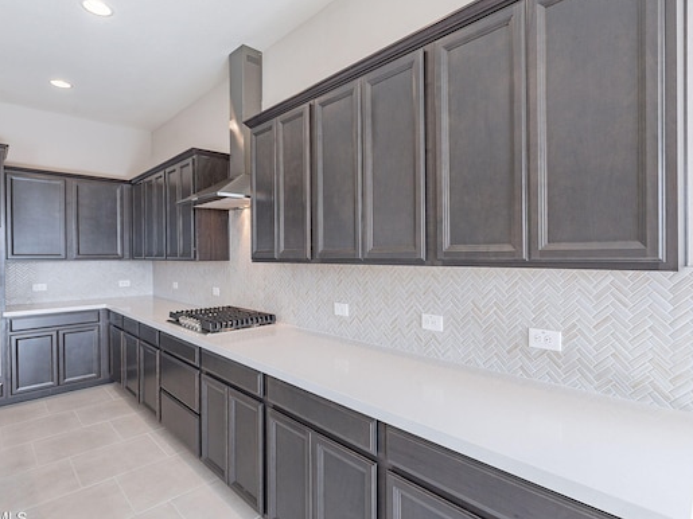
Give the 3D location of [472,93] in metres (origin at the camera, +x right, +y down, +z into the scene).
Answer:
(0.47, -0.62, 1.44)

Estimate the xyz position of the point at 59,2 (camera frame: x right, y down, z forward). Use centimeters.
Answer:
(-184, -166, 259)

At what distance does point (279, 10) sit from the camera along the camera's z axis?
8.71ft

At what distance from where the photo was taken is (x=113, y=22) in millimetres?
2800

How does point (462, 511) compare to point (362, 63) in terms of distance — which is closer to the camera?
point (462, 511)

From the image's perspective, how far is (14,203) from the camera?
406cm

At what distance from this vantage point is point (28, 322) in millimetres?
3995

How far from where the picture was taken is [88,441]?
10.4 ft

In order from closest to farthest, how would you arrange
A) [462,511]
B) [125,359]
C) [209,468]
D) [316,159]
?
[462,511] < [316,159] < [209,468] < [125,359]

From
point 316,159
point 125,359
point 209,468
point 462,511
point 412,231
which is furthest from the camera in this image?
point 125,359

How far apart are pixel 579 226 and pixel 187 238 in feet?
10.9

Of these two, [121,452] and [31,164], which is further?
[31,164]

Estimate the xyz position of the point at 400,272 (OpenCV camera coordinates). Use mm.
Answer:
(302, 70, 2166)

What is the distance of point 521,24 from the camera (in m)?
1.29

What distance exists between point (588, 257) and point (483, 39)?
862 millimetres

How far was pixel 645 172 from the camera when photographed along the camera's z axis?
1048mm

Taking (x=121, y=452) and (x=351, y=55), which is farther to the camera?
(x=121, y=452)

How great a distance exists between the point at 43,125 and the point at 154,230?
6.19 ft

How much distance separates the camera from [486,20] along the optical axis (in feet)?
4.57

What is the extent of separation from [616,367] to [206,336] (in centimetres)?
227

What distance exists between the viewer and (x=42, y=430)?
3377 millimetres

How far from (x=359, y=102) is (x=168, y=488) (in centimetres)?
256

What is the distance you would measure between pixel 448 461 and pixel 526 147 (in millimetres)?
1048
